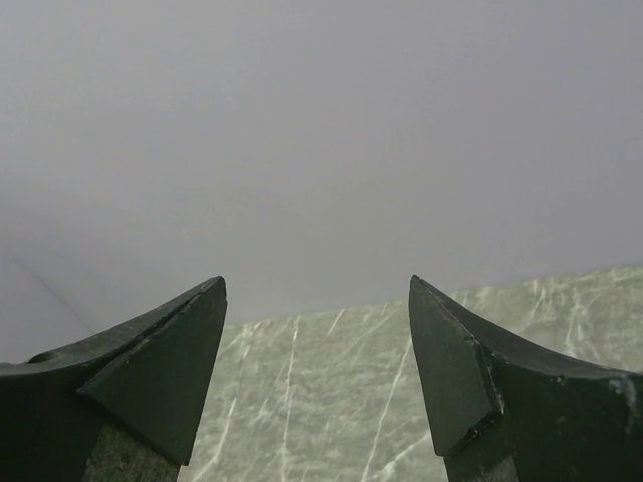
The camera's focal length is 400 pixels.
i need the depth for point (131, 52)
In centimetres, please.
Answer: Around 51.0 centimetres.
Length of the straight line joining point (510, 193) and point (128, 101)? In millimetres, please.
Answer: I'd say 543 millimetres.
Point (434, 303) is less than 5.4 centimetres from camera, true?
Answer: nope
